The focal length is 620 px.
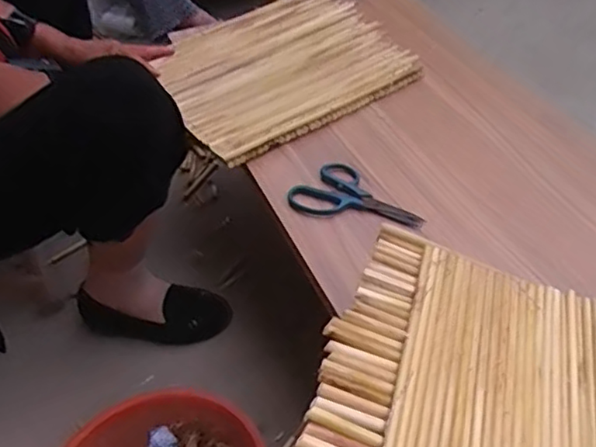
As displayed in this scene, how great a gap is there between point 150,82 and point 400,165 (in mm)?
345

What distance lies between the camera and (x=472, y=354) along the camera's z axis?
19.63 inches

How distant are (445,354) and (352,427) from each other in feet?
0.335

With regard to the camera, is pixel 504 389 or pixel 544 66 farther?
pixel 544 66

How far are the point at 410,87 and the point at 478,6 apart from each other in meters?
0.784

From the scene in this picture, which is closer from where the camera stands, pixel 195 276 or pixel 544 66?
pixel 195 276

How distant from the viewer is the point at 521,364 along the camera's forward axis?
1.651ft

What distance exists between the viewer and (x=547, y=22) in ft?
5.065

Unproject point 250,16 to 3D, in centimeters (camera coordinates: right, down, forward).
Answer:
(-8.1, -36.2, 112.5)

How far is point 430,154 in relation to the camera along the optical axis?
0.895 metres

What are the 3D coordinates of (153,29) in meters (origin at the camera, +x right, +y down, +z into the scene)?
(-0.317, -0.430, 1.452)

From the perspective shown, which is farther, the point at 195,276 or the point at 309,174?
the point at 195,276

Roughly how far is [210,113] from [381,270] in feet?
1.583

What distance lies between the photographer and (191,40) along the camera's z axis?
110.4cm

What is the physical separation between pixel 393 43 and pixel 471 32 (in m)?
0.562

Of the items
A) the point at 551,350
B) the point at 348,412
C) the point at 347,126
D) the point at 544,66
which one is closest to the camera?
the point at 348,412

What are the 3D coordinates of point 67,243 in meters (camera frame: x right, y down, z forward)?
(-0.408, 0.037, 1.170)

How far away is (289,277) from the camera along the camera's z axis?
1.042 metres

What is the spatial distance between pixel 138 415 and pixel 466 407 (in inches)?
19.88

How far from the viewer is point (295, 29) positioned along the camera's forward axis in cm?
110.1

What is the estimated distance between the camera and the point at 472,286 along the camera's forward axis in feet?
1.804

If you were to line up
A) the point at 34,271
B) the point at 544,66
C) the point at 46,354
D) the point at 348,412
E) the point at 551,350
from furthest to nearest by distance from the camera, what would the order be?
the point at 544,66, the point at 34,271, the point at 46,354, the point at 551,350, the point at 348,412

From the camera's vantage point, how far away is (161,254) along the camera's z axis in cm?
118.6
